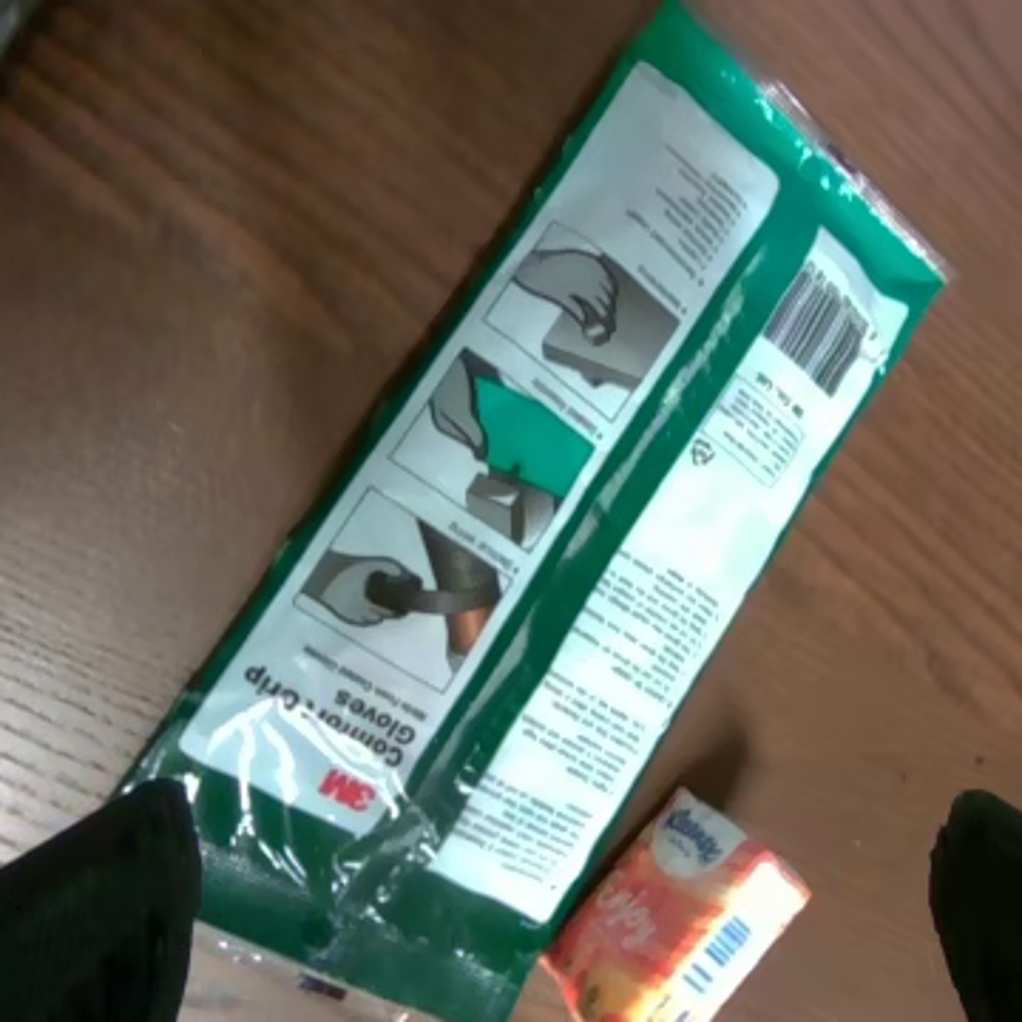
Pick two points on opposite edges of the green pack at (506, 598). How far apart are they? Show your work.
Real size ≈ 30.4 cm
Opposite edges: (282, 952), (807, 126)
Size in the image = √((807 − 282)² + (952 − 126)²) = 979 px
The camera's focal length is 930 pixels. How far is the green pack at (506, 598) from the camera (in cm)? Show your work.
Distance = focal length × real size / size in the image = 930 × 30.4 / 979 = 28.9 cm
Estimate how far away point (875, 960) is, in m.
0.356
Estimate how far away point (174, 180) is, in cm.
24.3
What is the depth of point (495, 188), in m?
0.276
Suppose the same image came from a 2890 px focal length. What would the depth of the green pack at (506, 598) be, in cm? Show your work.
Distance = focal length × real size / size in the image = 2890 × 30.4 / 979 = 89.7 cm
